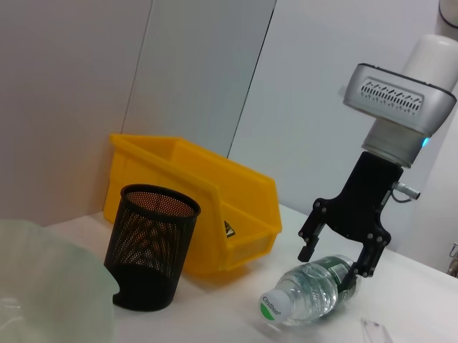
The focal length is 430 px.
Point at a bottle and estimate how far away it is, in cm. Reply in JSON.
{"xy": [315, 290], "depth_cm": 47.8}
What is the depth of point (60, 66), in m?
0.470
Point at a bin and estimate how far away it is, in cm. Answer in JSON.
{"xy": [207, 201], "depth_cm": 49.0}
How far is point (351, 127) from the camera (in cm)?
87.5
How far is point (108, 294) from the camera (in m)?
0.349
